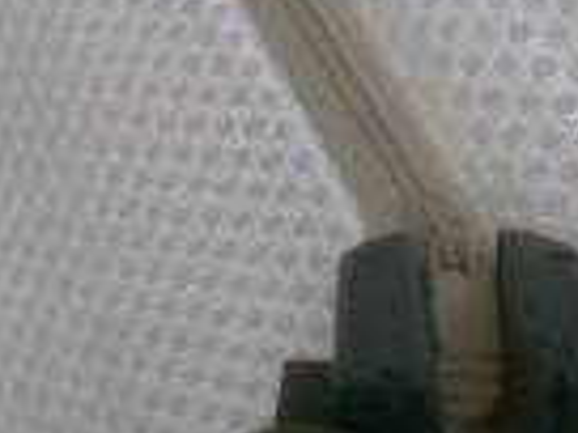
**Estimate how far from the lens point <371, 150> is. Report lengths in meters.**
~0.110 meters

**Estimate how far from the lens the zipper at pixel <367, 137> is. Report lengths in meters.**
~0.111 meters

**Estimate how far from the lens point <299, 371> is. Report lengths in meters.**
~0.087 meters

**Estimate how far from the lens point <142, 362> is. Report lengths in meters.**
~0.107 meters

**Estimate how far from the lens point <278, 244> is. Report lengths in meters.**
~0.104 meters

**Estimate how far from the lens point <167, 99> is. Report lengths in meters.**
~0.116 meters

